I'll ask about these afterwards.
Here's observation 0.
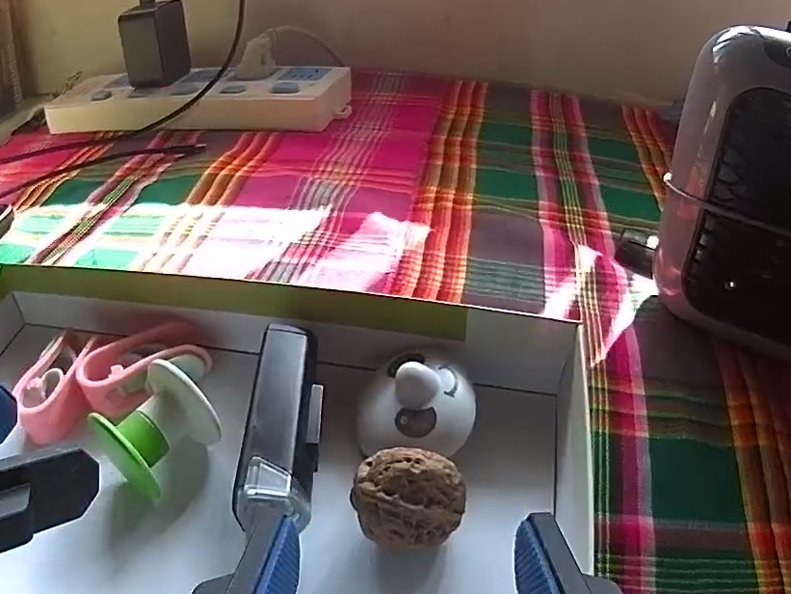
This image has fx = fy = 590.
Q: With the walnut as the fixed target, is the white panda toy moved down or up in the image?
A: Down
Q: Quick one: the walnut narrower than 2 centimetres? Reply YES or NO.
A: NO
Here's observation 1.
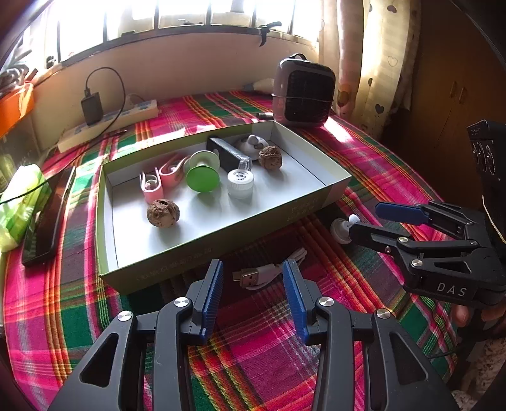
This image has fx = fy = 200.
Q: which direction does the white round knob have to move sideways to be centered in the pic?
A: Left
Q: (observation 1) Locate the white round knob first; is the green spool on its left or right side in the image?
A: Left
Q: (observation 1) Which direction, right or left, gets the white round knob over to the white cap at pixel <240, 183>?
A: Left
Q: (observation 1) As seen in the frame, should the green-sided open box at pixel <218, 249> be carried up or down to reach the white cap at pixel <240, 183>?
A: Up
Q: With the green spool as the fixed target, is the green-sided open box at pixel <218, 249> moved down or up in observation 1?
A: Up
